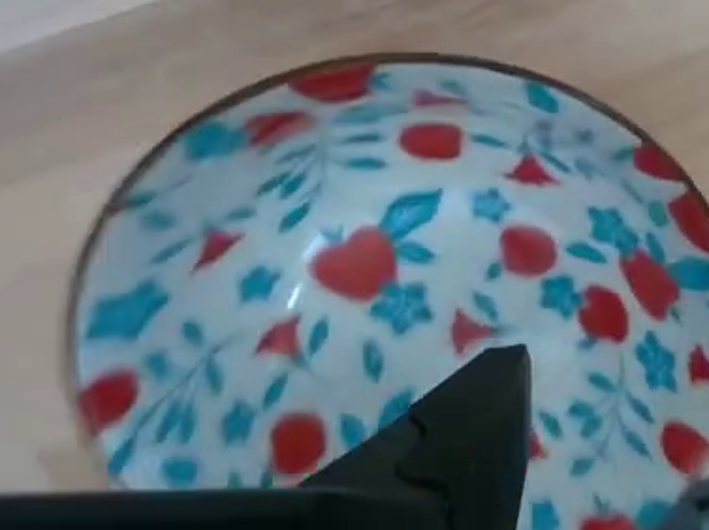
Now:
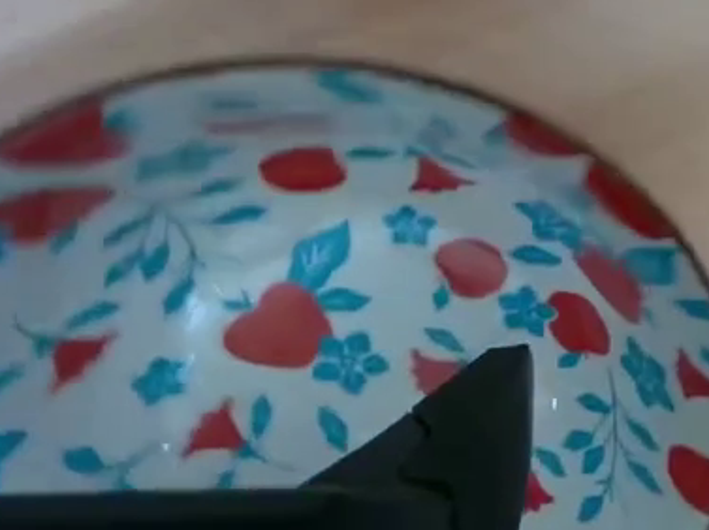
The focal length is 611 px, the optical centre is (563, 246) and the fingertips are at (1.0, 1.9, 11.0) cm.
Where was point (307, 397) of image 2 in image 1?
[360, 328]
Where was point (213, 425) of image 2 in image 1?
[281, 334]
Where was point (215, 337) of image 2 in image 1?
[305, 259]
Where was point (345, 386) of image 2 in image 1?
[393, 326]
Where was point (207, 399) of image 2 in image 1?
[283, 310]
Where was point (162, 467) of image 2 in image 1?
[238, 357]
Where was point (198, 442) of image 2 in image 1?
[266, 345]
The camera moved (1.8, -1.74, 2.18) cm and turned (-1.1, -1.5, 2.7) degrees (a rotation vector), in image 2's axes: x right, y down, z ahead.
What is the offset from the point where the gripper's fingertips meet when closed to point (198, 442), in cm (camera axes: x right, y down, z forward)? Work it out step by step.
Same point in image 1: (266, 345)
Lens distortion: small
Corrected for the turn = (266, 345) rotated by (1.1, 1.5, -2.7) degrees = (291, 345)
Shift in y = 345 - 442 = -97 px
Pixels from centre = 345 - 246 = 99 px
Depth = (focal length * move down - pixels from centre * move ahead) / shift = (611 * (-1.74) - 99 * 2.18) / (-97) = (-1063.14 - 215.82) / (-97) = -1278.96 / (-97) = 13.2 cm
Right of the camera = (x - centre x) * depth / focal length = (198 - 563) * 13.2 / 611 = -7.9 cm
Down from the camera = (y - centre y) * depth / focal length = (442 - 246) * 13.2 / 611 = 4.2 cm
Offset = (right, down, depth) - fingertips = (-7.9, 4.2, 13.2) - (1.0, 1.9, 11.0) = (-8.9, 2.3, 2.2) cm
Between the fingers? no
